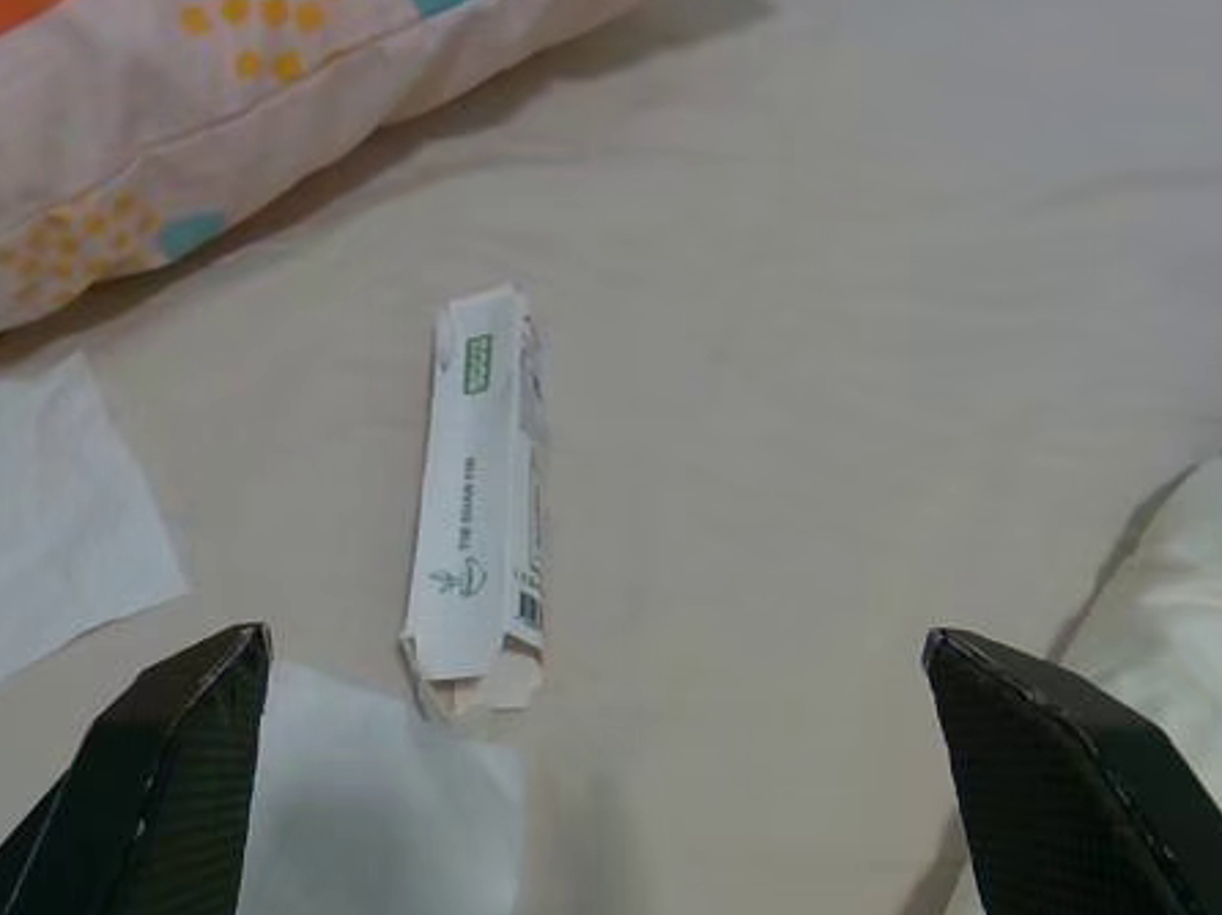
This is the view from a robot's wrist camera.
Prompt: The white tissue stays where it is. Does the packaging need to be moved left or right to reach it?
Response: Left

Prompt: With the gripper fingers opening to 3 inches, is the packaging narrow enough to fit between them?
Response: Yes

